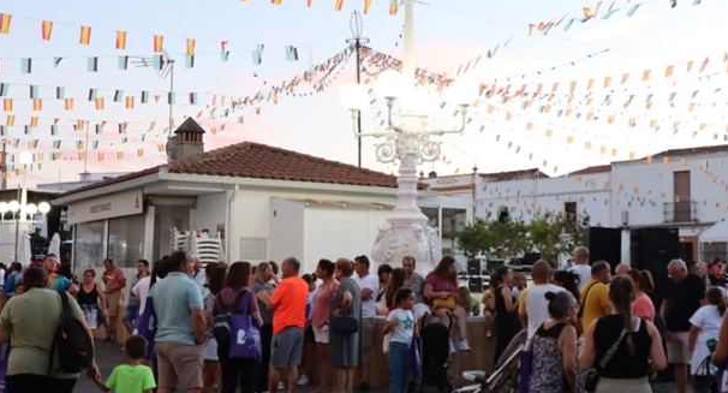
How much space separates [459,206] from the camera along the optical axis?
26681 mm

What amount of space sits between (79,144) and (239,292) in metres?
14.6

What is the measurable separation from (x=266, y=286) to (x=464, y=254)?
33.7 m

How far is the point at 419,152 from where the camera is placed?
13.2m

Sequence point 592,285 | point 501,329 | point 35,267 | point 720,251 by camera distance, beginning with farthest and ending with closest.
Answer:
point 720,251
point 501,329
point 592,285
point 35,267

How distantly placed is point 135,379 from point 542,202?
151 ft

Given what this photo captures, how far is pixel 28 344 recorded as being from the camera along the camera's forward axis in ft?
21.3

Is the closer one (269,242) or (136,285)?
(136,285)

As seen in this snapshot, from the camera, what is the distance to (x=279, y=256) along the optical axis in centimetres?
2084

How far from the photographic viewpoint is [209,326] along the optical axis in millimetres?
9351

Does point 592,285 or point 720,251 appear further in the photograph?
point 720,251

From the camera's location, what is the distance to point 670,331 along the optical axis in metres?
10.4

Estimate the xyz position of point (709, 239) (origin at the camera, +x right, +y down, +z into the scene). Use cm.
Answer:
(1182, 148, 3398)

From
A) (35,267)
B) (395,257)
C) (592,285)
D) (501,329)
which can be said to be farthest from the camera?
(395,257)

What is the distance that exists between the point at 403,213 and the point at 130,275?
955 cm

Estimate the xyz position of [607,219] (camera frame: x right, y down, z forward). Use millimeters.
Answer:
(11548, 1083, 47275)

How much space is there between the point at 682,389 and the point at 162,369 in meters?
5.35

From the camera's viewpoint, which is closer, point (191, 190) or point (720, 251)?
point (191, 190)

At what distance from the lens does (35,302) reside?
652 centimetres

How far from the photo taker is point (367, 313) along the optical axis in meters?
12.1

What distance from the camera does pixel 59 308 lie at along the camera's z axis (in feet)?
21.5

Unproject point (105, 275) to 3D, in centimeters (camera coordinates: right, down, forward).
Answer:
(-502, 154, 1974)

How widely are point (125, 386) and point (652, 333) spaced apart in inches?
130
